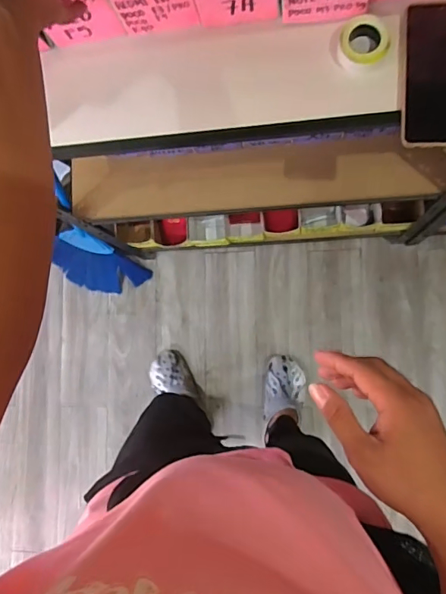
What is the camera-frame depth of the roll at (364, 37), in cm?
50.6
